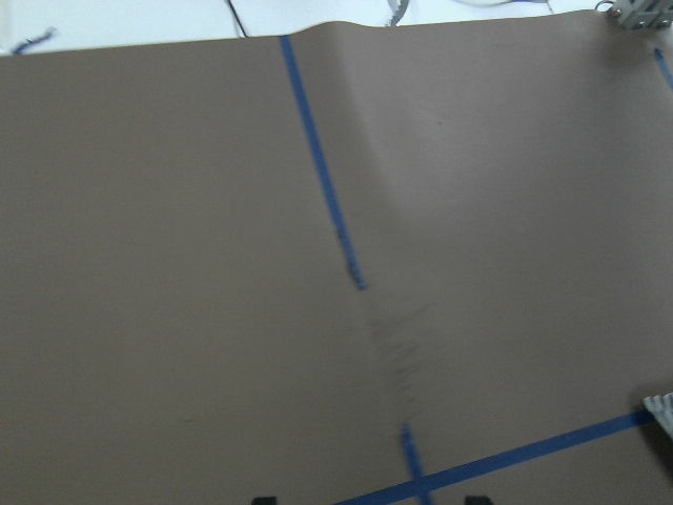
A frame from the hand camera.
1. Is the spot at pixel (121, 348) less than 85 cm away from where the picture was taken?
yes
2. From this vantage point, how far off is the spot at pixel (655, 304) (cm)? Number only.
41.3
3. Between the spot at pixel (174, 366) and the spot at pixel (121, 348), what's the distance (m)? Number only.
0.039
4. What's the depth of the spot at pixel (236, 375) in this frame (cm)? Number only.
34.8
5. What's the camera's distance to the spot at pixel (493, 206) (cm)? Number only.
42.9
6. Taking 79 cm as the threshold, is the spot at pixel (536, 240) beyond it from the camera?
no
